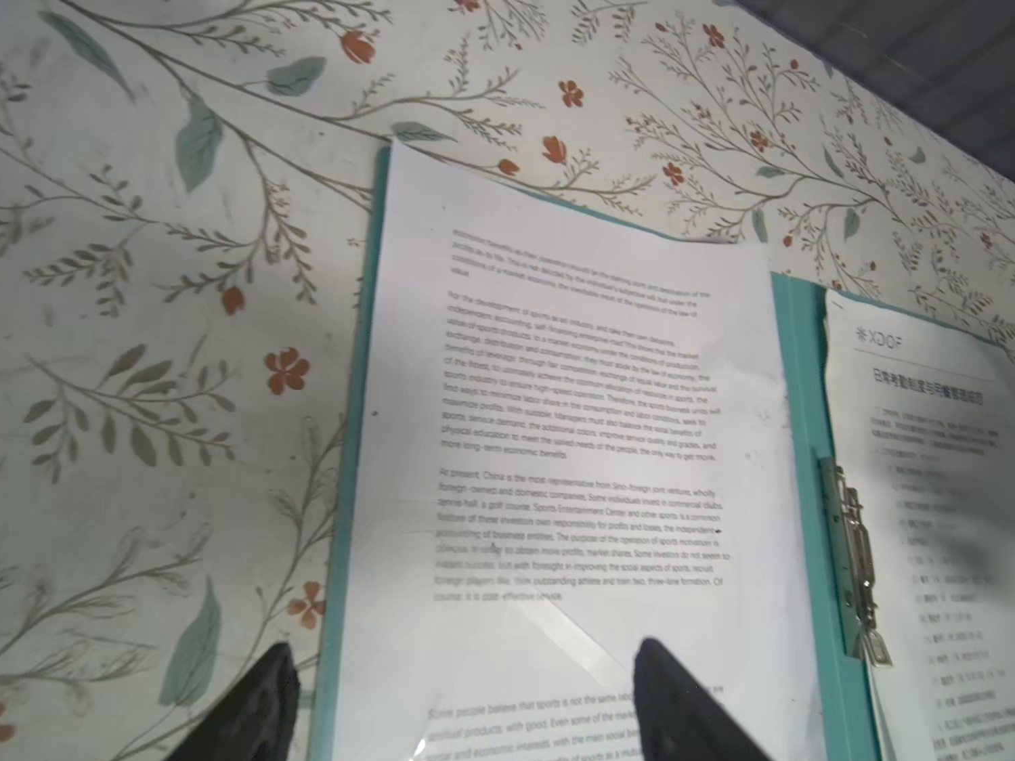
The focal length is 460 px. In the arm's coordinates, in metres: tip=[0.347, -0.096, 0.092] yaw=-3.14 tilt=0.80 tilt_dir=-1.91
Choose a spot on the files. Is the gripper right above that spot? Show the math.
Files: at (573, 353)
Where the gripper would land: (389, 617)
Offset right in the image ≈ 0.083 m
Offset up in the image ≈ 0.105 m
Image right, in the arm's axes = (cos(yaw), sin(yaw)) = (cos(-3.14), sin(-3.14)) = (-1.000, -0.002)
Image up, in the arm's axes = (-sin(yaw), cos(yaw)) = (0.002, -1.000)
Move = offset right × image right + offset up × image up = 0.083 × (-1.000, -0.002) + 0.105 × (0.002, -1.000) = (-0.083, -0.105) m
Goal = tip + move = (0.347, -0.096) + (-0.083, -0.105) = (0.264, -0.201) m
Distance to move = √((-0.083)² + (-0.105)²) = 0.134 m
Lined up (within 0.02 m)? 0.134 ≥ 0.02, so no
